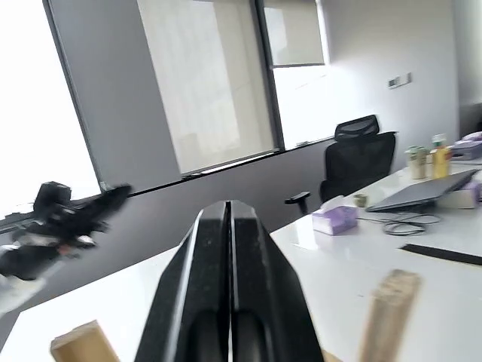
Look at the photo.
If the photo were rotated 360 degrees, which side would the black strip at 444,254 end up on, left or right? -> right
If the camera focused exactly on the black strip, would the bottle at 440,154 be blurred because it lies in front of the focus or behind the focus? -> behind the focus
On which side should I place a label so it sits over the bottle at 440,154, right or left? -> right
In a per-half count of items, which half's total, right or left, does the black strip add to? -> right
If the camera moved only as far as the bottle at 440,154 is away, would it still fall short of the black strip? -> no
